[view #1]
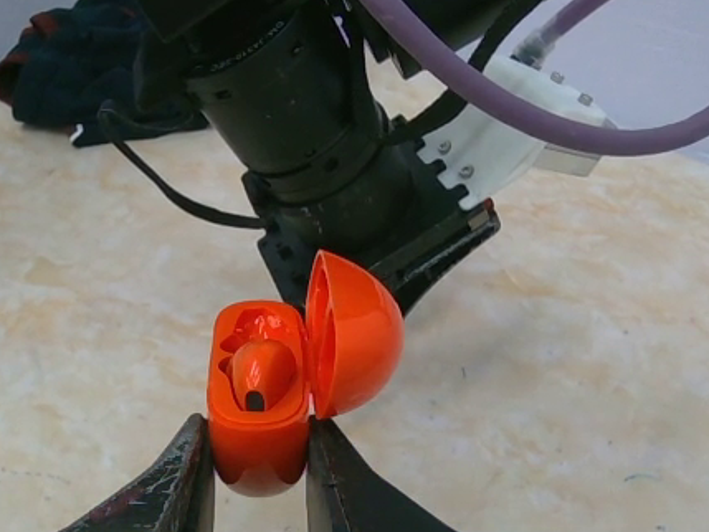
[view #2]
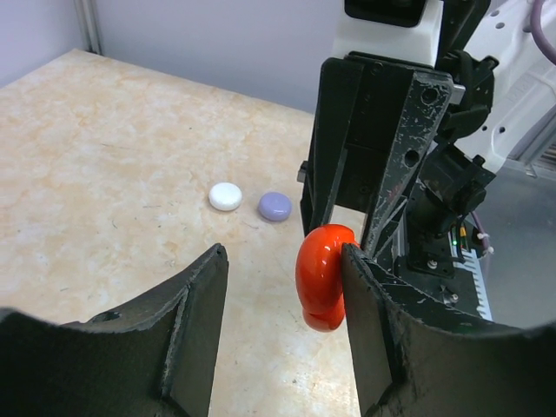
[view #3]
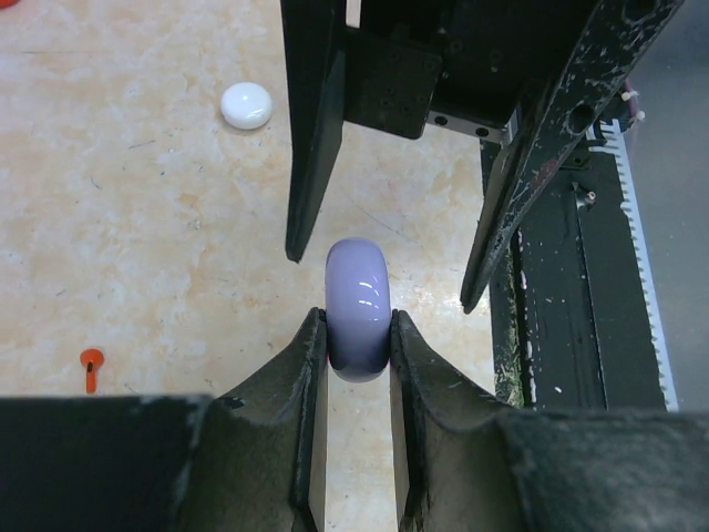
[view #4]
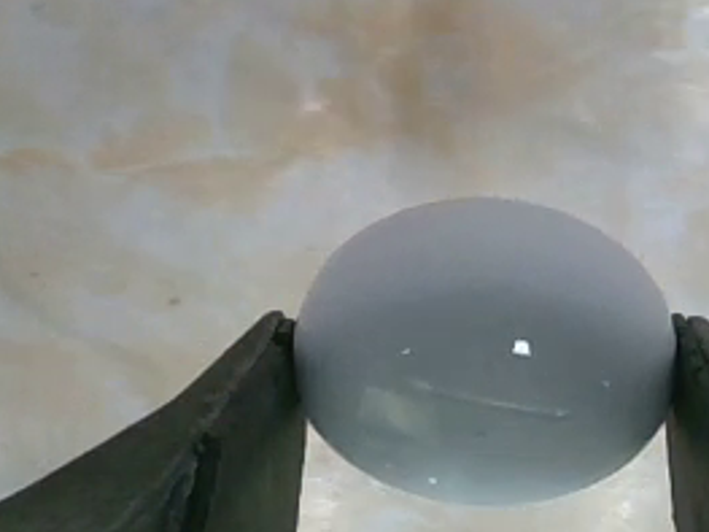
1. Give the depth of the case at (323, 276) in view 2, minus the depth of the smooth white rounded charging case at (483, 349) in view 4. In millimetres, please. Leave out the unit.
21
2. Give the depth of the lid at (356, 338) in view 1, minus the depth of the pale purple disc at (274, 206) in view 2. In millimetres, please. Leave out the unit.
-378
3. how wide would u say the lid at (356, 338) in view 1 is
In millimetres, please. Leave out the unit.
20
